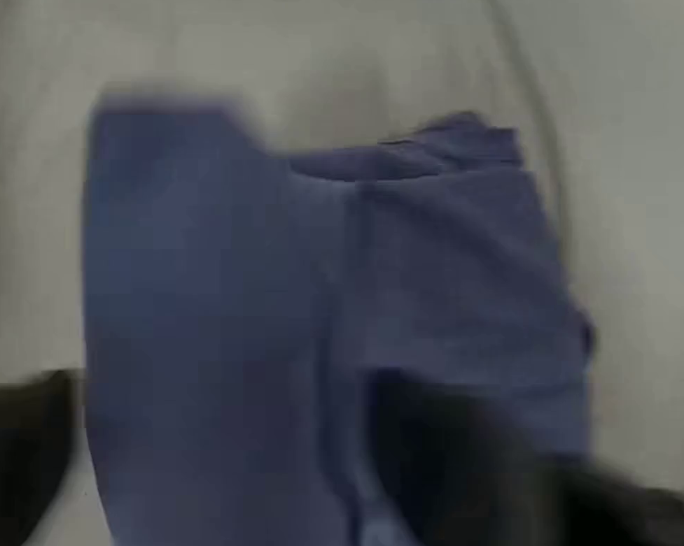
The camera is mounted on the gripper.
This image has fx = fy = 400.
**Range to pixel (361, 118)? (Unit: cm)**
The distance from the camera to pixel (361, 118) is 18.7 centimetres.

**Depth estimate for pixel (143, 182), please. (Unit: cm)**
The distance between the lens and pixel (143, 182) is 16.3 centimetres.

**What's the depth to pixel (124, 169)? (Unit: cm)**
The estimated depth of pixel (124, 169) from the camera is 16.2 centimetres.

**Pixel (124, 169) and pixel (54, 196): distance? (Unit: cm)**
The distance from pixel (124, 169) to pixel (54, 196) is 4.0 centimetres.

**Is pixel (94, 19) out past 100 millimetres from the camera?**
yes

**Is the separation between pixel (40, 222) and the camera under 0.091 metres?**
no

